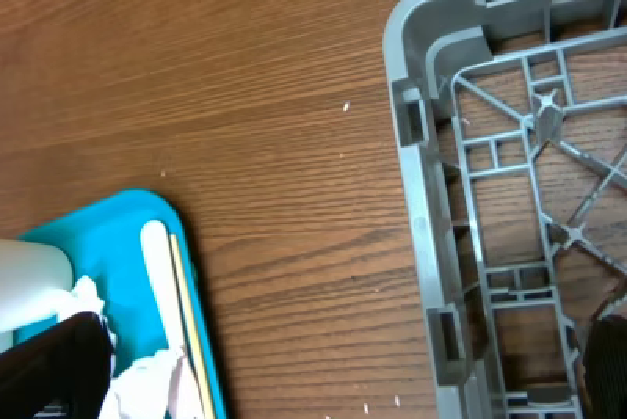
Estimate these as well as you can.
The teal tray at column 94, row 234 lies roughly 0.363 m from the fingertips.
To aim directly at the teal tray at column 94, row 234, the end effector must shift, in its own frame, down.
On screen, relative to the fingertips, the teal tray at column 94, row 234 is higher.
